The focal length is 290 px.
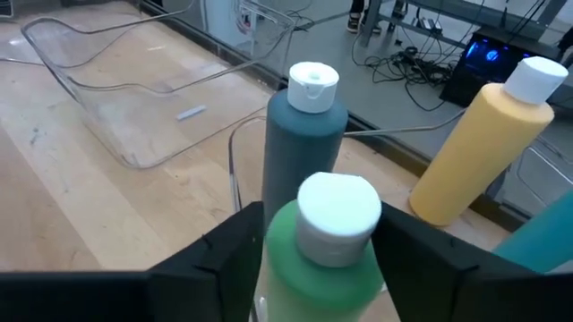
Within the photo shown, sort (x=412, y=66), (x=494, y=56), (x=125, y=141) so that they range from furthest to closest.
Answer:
(x=412, y=66)
(x=494, y=56)
(x=125, y=141)

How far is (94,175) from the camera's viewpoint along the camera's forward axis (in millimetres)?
296

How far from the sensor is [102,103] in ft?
1.24

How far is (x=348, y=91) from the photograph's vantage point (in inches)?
81.37

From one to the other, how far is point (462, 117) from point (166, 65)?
423 millimetres

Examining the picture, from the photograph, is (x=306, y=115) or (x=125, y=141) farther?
(x=125, y=141)

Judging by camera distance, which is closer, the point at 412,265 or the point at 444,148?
the point at 412,265

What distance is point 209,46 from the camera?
0.50 meters

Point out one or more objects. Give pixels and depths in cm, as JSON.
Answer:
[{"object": "green bottle", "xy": [333, 255], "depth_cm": 8.9}]

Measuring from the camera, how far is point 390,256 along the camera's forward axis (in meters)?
0.09

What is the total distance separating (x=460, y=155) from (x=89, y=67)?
50.6 centimetres

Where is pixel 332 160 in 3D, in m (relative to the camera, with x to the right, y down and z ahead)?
(0.028, -0.001, 0.181)

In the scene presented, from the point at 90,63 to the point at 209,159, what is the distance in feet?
0.94

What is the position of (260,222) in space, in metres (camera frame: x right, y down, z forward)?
(-0.009, 0.019, 0.092)

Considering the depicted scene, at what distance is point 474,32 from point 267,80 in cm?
199.6

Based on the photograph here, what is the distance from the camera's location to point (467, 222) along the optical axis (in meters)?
0.30

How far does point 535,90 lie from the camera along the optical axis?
19.0cm

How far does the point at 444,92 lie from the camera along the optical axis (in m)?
2.10
